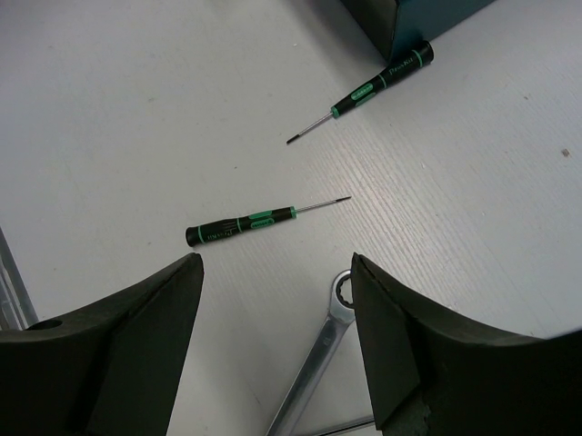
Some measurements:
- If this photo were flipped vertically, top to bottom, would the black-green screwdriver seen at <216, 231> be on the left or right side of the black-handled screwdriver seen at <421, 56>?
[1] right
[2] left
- 2
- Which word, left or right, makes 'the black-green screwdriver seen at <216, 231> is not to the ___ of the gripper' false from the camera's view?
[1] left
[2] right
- 1
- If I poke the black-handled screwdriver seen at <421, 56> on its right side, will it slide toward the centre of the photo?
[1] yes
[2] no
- 1
